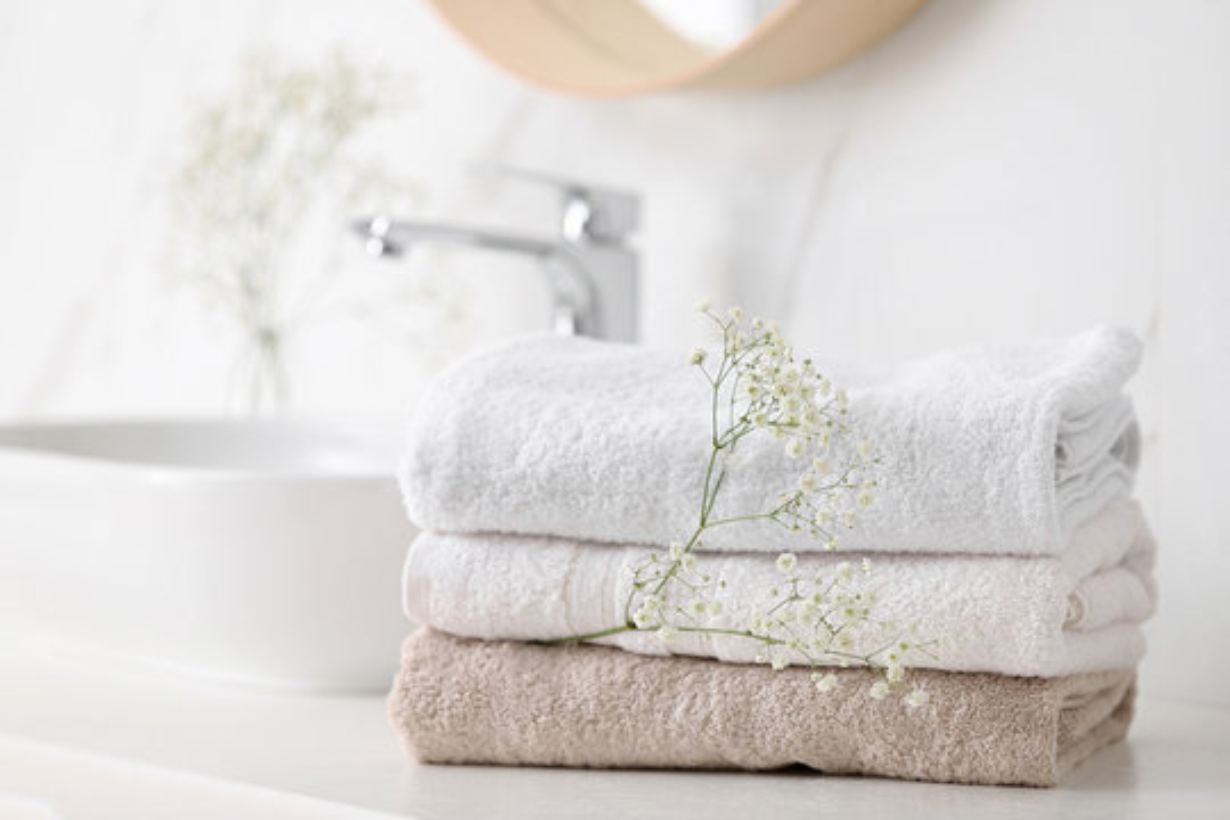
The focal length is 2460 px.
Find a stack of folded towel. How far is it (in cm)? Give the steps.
Position in the image: (937, 547)
Endpoints: (404, 581), (1149, 561)
Apparent size = sqrt((1149 - 404)^2 + (581 - 561)^2) = 745 px
Real size ≈ 29.9 cm
Distance from the camera = focal length * real size / apparent size = 2460 * 29.9 / 745 = 98.7 cm
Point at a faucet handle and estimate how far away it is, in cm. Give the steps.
Position in the image: (586, 206)
Endpoints: (493, 167), (634, 228)
Apparent size = sqrt((634 - 493)^2 + (228 - 167)^2) = 154 px
Real size ≈ 8.9 cm
Distance from the camera = focal length * real size / apparent size = 2460 * 8.9 / 154 = 142.2 cm
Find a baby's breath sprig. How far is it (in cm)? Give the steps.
Position in the image: (805, 509)
Endpoints: (736, 308), (818, 691)
Apparent size = sqrt((818 - 736)^2 + (691 - 308)^2) = 392 px
Real size ≈ 15.3 cm
Distance from the camera = focal length * real size / apparent size = 2460 * 15.3 / 392 = 96.0 cm
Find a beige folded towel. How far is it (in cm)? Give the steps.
Position in the image: (739, 718)
Endpoints: (390, 698), (1121, 732)
Apparent size = sqrt((1121 - 390)^2 + (732 - 698)^2) = 732 px
Real size ≈ 29.4 cm
Distance from the camera = focal length * real size / apparent size = 2460 * 29.4 / 732 = 98.8 cm
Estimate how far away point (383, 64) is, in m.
1.663
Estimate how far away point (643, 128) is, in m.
1.496
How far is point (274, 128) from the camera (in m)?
1.700
